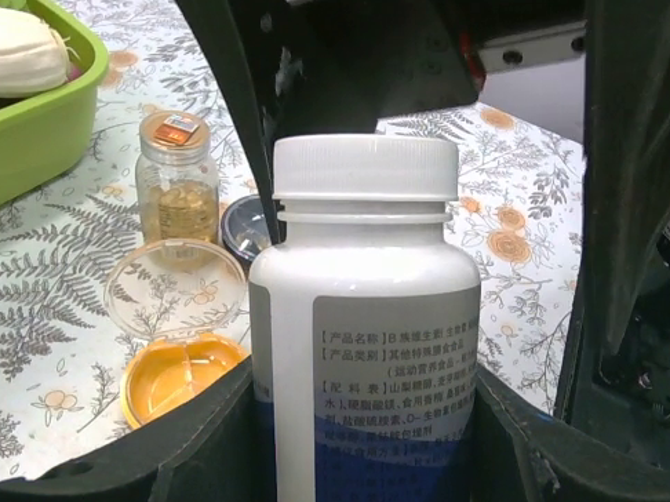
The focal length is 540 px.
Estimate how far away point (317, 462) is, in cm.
10.4
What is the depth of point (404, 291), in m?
0.096
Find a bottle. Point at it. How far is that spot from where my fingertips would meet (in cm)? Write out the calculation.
Where the fingertips would meet: pixel (366, 371), depth ≈ 14.9 cm
Bottle: pixel (364, 304), depth ≈ 9.6 cm
Forward = object depth − fingertip depth = 9.6 − 14.9 = -5.3 cm
Right of the fingertips ≈ 0.0 cm
Down from the fingertips ≈ -1.8 cm
Total distance = √(forward² + right² + down²) = √((-5.3)² + 0.0² + (-1.8)²) = 5.6 cm
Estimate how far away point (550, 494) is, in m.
0.071
